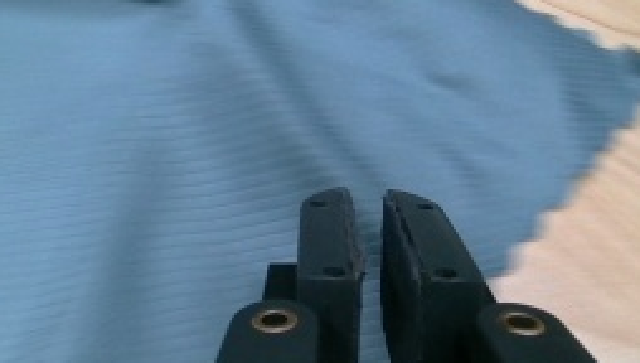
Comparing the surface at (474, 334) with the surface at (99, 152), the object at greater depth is the surface at (99, 152).
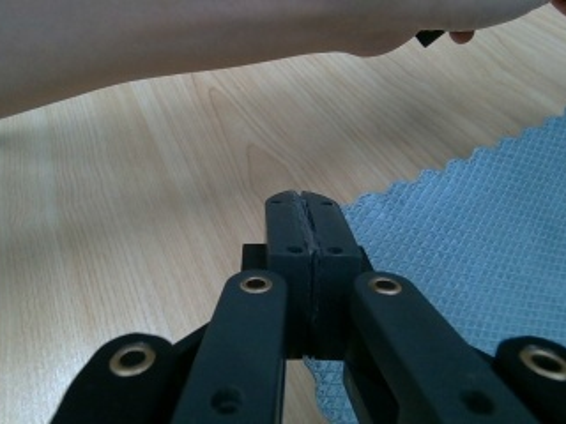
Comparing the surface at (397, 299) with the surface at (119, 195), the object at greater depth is the surface at (119, 195).
